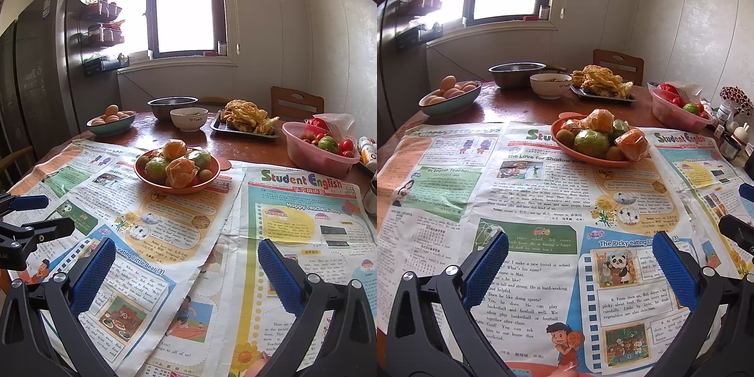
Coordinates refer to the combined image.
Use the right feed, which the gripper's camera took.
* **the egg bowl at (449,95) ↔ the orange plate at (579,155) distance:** 14 in
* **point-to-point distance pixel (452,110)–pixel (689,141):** 23 in
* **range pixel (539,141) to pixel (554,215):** 6 in
